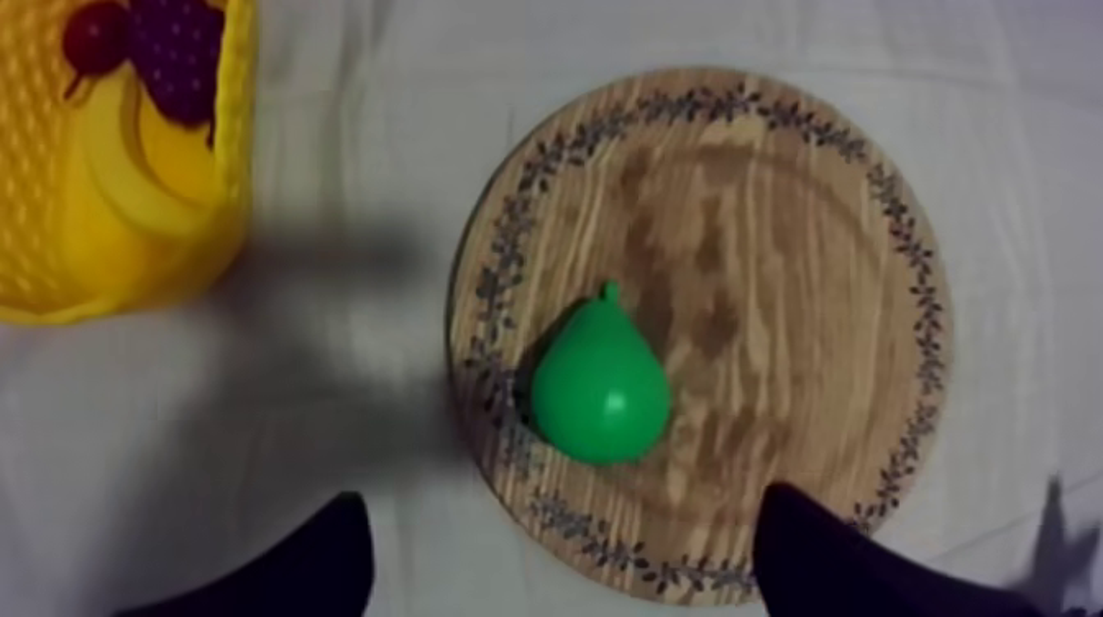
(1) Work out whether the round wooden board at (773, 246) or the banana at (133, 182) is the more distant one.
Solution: The round wooden board
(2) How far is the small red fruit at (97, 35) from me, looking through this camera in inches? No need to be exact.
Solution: 11 inches
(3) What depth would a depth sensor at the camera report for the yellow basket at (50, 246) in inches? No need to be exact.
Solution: 12 inches
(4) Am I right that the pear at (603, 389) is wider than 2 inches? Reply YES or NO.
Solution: YES
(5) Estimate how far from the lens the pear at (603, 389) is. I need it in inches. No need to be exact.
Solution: 13 inches
